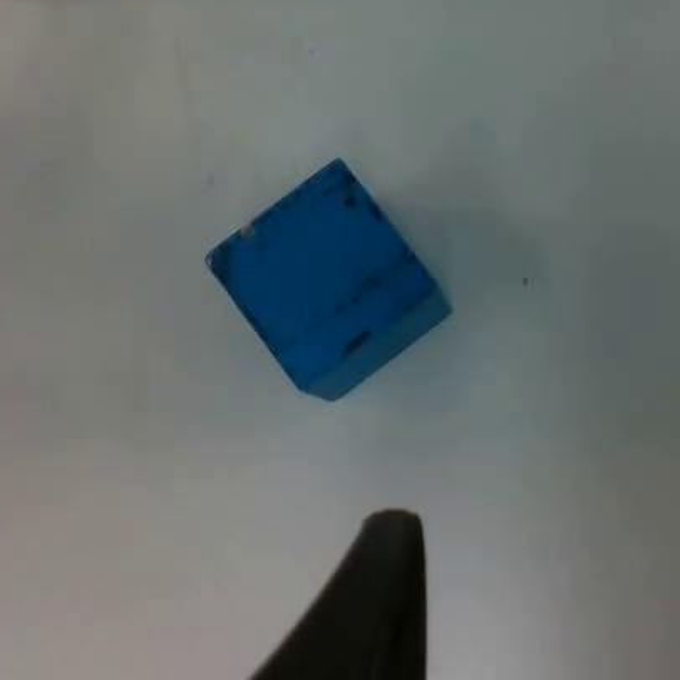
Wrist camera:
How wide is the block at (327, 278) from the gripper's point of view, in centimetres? 4.8 cm.
